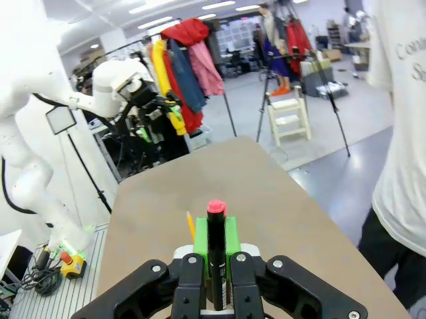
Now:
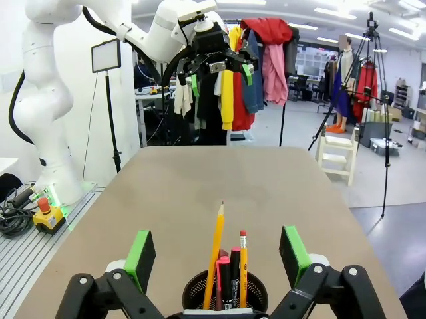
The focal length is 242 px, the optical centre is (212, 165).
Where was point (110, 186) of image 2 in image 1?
[111, 222]
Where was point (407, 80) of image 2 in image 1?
[336, 20]
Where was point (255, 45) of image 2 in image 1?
[179, 50]
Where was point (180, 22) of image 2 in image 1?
[118, 90]
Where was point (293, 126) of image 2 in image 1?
[242, 103]
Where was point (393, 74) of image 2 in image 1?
[320, 19]
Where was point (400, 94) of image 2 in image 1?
[333, 34]
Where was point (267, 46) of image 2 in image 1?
[190, 48]
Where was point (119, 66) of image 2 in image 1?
[75, 123]
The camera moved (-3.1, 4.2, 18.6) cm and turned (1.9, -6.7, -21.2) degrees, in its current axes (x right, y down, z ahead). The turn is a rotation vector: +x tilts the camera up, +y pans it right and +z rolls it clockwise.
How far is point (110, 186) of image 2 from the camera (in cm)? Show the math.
In image 1: (111, 222)
Lens distortion: too large to triangulate
Depth by eye ≈ 60.7 cm
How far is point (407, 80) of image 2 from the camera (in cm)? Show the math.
In image 1: (336, 20)
Lens distortion: too large to triangulate
Depth by eye ≈ 454.3 cm
